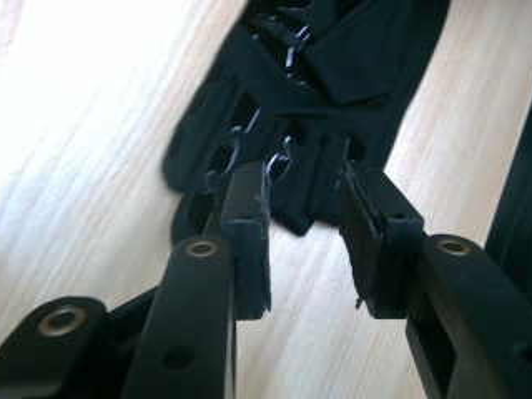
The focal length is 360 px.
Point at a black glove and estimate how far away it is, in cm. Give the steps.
Location: (300, 105)
Opposite edges: (209, 77), (390, 153)
Size in pixels = sqrt((390 - 209)^2 + (153 - 77)^2) = 196 px
Real size: about 9.5 cm
Depth = focal length * real size / size in pixels = 360 * 9.5 / 196 = 17.4 cm
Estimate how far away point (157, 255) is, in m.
0.156
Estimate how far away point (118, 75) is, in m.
0.163
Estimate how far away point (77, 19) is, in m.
0.162
